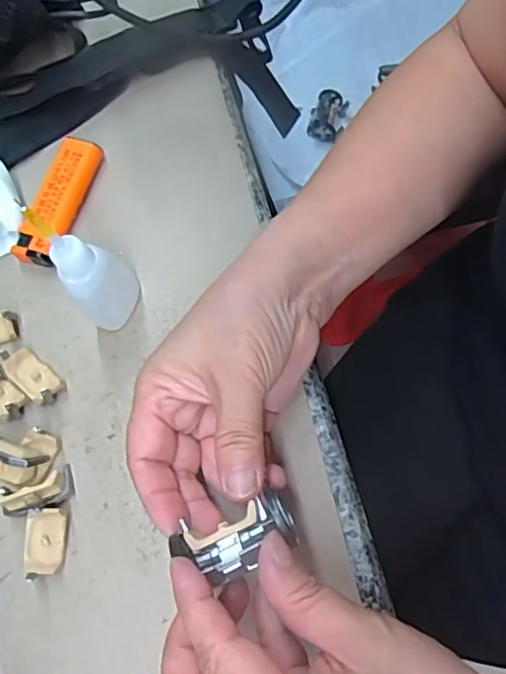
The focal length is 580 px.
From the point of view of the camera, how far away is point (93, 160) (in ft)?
1.21

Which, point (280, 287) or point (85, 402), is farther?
point (85, 402)

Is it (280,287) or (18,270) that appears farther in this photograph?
(18,270)

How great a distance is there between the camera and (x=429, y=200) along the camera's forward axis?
31.7cm

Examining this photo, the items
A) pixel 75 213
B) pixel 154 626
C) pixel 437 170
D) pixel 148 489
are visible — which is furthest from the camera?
pixel 75 213

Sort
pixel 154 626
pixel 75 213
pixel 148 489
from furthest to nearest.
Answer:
pixel 75 213 > pixel 154 626 > pixel 148 489

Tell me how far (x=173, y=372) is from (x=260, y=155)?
0.46m

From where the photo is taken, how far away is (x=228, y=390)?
24.8 cm

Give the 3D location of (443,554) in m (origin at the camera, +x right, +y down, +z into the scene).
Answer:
(0.139, 0.158, 0.396)

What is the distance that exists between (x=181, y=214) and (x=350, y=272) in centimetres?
11.7

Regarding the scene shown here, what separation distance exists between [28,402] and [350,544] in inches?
7.39

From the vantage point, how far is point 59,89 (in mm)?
378

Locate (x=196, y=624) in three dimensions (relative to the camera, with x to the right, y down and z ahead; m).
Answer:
(-0.018, 0.099, 0.195)

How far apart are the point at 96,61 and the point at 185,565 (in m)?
0.31

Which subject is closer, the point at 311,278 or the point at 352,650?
the point at 352,650

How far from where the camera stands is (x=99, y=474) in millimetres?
310

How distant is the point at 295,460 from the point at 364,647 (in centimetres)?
11.7

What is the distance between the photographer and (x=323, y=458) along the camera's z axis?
295mm

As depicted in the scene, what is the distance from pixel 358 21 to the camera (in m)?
0.72

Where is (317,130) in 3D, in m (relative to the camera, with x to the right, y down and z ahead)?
(0.077, -0.227, 0.661)

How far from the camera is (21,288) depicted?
0.36m

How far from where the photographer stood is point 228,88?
15.23 inches

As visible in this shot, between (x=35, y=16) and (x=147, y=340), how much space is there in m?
0.20
